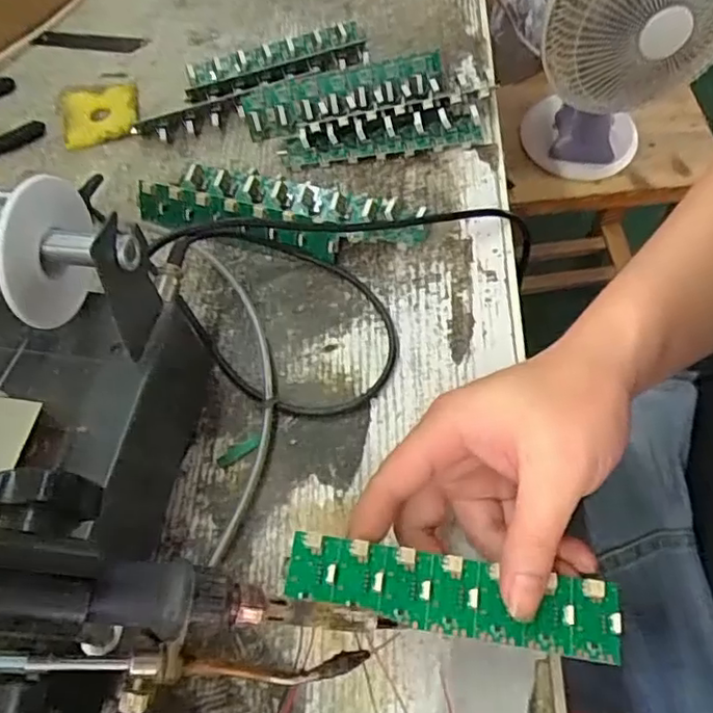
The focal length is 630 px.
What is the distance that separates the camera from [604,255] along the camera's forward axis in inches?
42.63

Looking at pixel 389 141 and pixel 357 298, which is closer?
pixel 357 298

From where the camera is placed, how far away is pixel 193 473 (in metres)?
0.339

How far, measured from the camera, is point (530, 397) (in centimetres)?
26.5

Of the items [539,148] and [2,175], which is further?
[539,148]

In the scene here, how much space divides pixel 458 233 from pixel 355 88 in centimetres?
13.2

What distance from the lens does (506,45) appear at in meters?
1.062

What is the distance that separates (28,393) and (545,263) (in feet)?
3.156

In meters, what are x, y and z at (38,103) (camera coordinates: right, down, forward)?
(-0.243, -0.194, 0.480)

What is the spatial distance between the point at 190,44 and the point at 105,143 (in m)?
0.120

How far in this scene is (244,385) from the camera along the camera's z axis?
0.359 meters

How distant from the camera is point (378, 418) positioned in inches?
13.57

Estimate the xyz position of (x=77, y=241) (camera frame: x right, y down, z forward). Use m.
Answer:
(-0.119, -0.049, 0.268)

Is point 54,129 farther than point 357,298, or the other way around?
point 54,129

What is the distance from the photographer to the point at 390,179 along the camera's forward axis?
42.3cm

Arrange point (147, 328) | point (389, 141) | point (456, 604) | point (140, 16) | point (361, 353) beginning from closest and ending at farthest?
point (456, 604)
point (147, 328)
point (361, 353)
point (389, 141)
point (140, 16)

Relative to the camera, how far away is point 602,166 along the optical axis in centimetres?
79.7

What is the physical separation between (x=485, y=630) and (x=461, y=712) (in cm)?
5.0

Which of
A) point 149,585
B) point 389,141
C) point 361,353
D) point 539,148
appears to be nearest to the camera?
point 149,585

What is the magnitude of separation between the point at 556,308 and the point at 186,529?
3.029 feet

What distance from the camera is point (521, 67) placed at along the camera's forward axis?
1102 mm

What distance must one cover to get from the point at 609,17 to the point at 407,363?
0.461 m

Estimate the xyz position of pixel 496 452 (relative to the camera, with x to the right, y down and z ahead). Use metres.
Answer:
(0.059, 0.041, 0.265)
